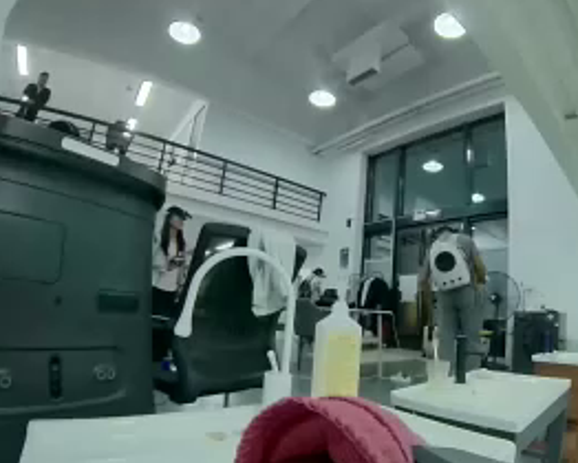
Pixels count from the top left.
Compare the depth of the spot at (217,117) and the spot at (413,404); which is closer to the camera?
the spot at (413,404)
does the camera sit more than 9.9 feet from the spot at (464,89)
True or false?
true
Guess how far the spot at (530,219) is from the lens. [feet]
roughly 13.8 feet
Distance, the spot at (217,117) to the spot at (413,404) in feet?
roughly 21.8 feet
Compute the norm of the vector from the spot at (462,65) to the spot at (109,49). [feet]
roughly 20.0 feet
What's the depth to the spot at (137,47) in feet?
roughly 18.4 feet
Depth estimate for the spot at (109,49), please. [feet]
roughly 18.1 feet
